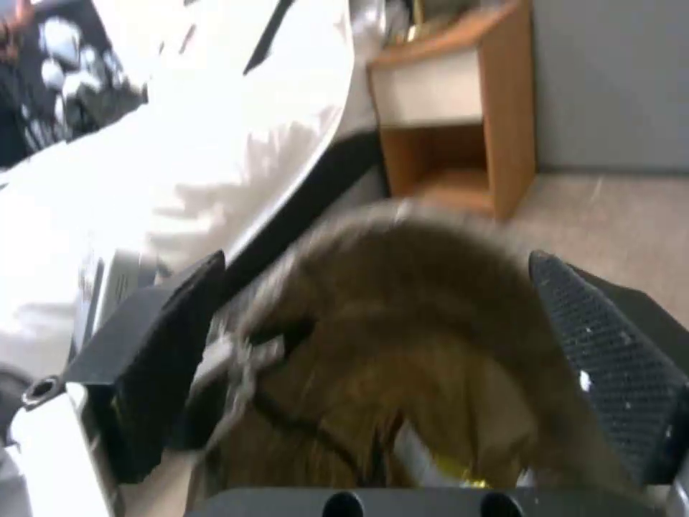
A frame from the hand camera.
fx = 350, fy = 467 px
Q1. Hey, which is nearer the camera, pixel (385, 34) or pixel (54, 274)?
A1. Pixel (54, 274).

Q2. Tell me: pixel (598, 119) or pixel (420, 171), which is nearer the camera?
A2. Pixel (598, 119).

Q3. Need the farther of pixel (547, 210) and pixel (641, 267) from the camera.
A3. Pixel (547, 210).

